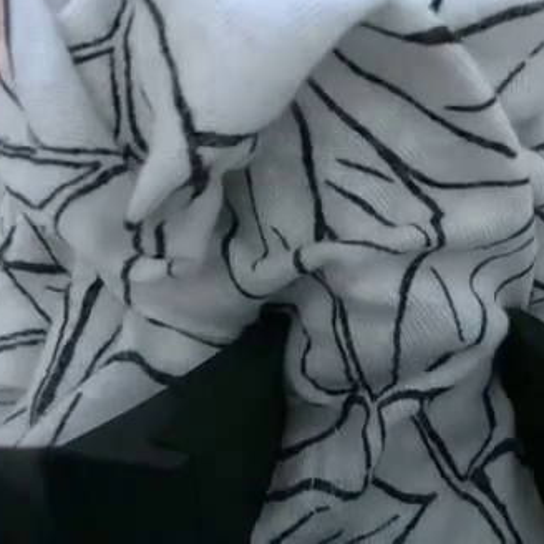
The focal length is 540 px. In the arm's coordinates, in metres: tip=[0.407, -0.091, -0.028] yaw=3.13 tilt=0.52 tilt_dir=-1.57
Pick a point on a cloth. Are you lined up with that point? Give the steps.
Cloth: at (402, 140)
Where the gripper would land: (402, 344)
Error right in the image ~ -0.002 m
Error up in the image ~ 0.030 m
Image right, in the arm's axes = (cos(yaw), sin(yaw)) = (cos(3.13), sin(3.13)) = (-1.000, 0.012)
Image up, in the arm's axes = (-sin(yaw), cos(yaw)) = (-0.012, -1.000)
Move = error right * image right + error up * image up = -0.002 * (-1.000, 0.012) + 0.030 * (-0.012, -1.000) = (0.002, -0.030) m
New position = tip + move = (0.407, -0.091) + (0.002, -0.030) = (0.409, -0.121) m
Distance to move = sqrt(0.002**2 + (-0.030)**2) = 0.030 m
Lined up (within 0.02 m)? 0.030 >= 0.02, so no
